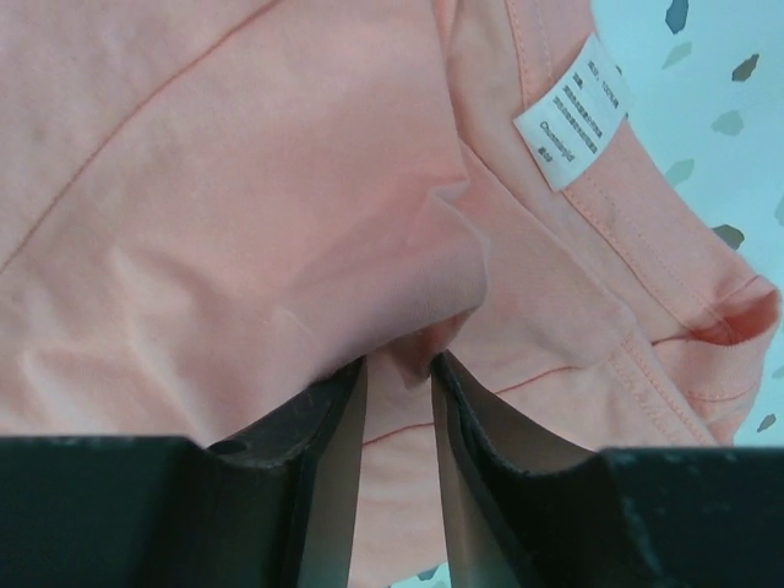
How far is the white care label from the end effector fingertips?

8.3 cm in a straight line.

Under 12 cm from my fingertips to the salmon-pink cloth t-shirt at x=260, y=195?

Yes.

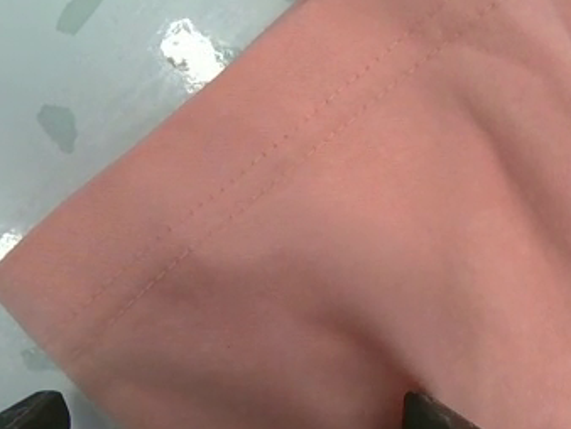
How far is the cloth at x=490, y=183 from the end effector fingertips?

7.8 cm in a straight line.

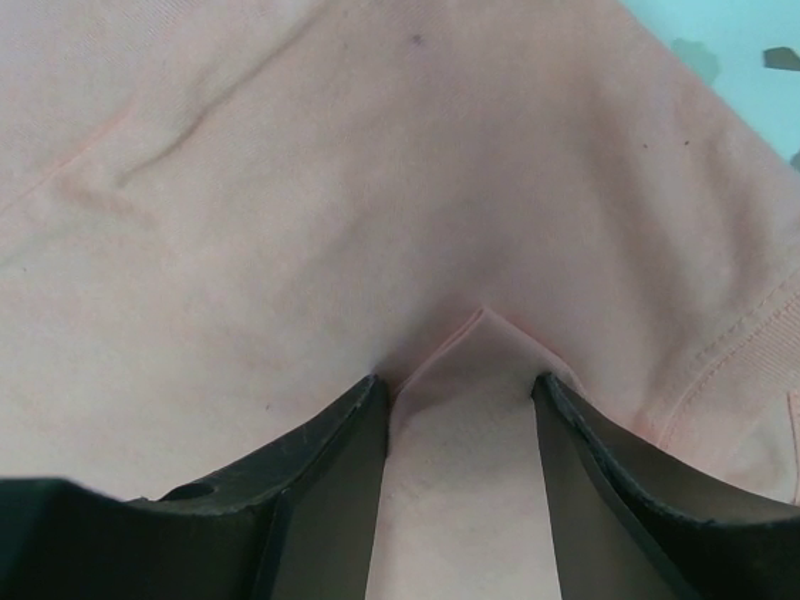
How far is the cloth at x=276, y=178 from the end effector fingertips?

7.0 cm in a straight line.

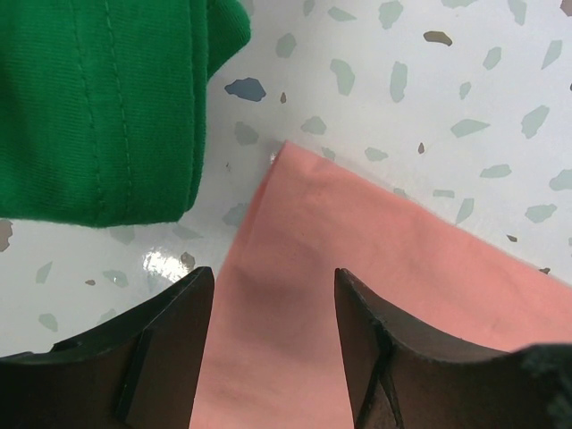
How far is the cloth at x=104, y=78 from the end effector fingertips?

10.1 cm in a straight line.

